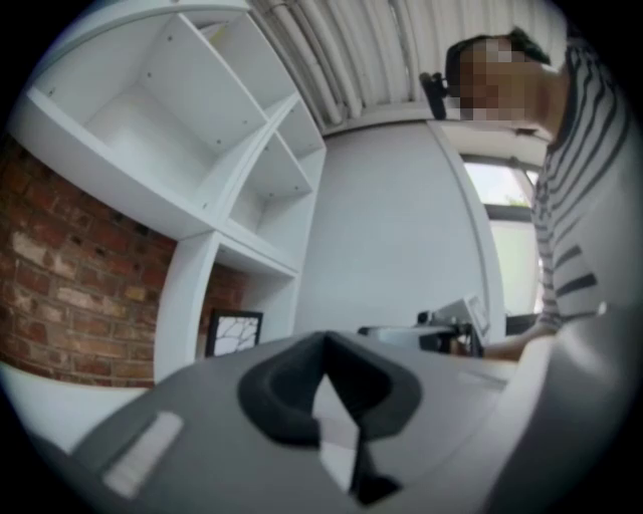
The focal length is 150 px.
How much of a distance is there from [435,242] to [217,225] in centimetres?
87.8

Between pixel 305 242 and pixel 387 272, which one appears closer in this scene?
pixel 305 242

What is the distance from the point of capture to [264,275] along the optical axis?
499mm

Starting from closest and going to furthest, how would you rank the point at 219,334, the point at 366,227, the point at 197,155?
1. the point at 219,334
2. the point at 197,155
3. the point at 366,227

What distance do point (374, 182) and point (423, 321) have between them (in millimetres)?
981

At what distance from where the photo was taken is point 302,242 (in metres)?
0.50

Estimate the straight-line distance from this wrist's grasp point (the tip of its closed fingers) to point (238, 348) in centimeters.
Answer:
31.8

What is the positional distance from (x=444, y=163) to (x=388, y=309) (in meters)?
1.07

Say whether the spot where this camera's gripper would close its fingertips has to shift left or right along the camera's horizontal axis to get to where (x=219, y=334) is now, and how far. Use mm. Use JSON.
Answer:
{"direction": "left", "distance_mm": 215}

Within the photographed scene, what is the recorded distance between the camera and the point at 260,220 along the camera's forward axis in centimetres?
61.7

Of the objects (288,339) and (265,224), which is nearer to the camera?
(288,339)

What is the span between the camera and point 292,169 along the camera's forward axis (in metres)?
0.46

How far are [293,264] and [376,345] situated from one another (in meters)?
0.38

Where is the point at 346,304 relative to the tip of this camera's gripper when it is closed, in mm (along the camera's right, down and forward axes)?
(109, 185, 621)

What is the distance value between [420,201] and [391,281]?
1.693ft

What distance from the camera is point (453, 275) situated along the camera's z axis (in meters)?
0.58

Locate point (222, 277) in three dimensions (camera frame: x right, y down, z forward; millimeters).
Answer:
(-388, 80, 523)

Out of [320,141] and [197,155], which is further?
[320,141]

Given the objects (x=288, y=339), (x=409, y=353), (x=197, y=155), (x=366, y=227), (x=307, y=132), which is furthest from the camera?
(x=366, y=227)

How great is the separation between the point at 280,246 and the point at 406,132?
4.913 feet

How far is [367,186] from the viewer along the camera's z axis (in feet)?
3.09

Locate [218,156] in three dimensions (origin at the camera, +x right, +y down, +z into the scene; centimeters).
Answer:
(-34.8, -33.9, 39.3)

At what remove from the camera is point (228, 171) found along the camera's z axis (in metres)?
0.27

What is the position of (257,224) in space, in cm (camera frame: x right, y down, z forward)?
(-27.6, -13.9, 60.9)

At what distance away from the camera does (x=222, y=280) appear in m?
0.52

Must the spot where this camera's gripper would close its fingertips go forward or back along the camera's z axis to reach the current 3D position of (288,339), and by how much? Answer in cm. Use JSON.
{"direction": "back", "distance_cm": 2.2}

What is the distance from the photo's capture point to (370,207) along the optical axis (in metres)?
0.88
